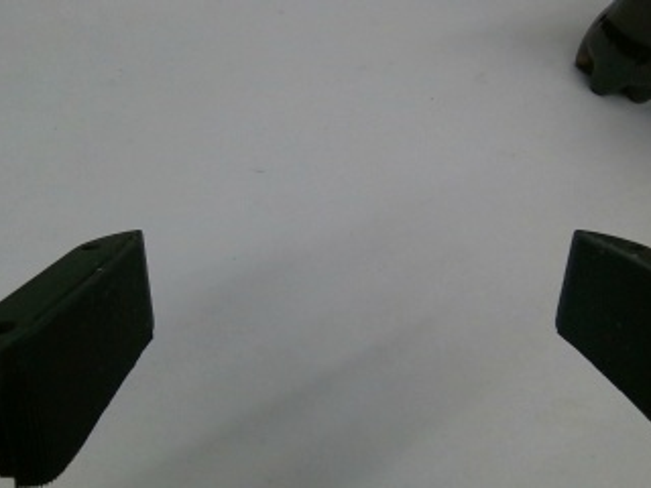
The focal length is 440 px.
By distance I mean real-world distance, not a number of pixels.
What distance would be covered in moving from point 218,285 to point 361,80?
15.6 centimetres

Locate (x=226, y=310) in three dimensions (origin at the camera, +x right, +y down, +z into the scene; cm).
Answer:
(-4.2, 2.8, 18.7)

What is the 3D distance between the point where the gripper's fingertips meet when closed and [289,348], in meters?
0.081

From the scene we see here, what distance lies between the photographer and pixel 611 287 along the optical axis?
84 mm

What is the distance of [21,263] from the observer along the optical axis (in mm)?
187

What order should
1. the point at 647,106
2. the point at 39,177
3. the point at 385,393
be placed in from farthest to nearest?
the point at 647,106, the point at 39,177, the point at 385,393

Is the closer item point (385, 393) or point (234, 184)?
point (385, 393)

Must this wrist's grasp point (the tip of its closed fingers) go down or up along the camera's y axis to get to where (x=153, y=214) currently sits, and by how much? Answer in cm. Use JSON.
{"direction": "up", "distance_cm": 2.1}

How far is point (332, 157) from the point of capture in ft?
0.773

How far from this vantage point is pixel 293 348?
0.182 metres

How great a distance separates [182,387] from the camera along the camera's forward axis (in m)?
0.170

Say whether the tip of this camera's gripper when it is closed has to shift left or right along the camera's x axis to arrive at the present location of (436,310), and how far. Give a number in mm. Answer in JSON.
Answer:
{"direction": "right", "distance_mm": 40}

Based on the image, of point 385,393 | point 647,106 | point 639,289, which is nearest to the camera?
point 639,289

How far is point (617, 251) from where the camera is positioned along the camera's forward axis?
8.3cm

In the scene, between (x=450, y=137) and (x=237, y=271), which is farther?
(x=450, y=137)

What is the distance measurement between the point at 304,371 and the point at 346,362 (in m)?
0.018

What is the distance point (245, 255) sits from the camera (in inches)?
7.92

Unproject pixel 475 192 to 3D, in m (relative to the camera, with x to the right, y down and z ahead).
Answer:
(0.079, -0.027, 0.234)

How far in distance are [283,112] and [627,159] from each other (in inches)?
8.03

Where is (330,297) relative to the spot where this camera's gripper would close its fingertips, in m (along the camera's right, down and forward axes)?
(-0.007, 0.016, 0.082)

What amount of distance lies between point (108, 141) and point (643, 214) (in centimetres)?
28.8

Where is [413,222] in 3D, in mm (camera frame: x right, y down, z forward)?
(44, -11, 220)

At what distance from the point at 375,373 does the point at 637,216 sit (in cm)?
17.4

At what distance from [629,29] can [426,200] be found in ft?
0.548

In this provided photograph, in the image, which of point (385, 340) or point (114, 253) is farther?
point (385, 340)

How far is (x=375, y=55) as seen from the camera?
282 millimetres

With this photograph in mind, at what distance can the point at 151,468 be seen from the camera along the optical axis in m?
0.155
